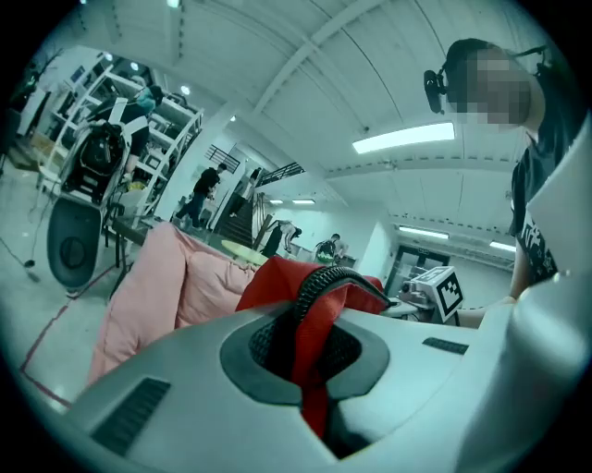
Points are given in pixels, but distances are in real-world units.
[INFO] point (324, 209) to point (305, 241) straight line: 127 cm
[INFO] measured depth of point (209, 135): 174 cm
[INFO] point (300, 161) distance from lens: 279 cm
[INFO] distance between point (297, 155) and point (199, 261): 297 cm
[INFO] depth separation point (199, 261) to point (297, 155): 235 cm
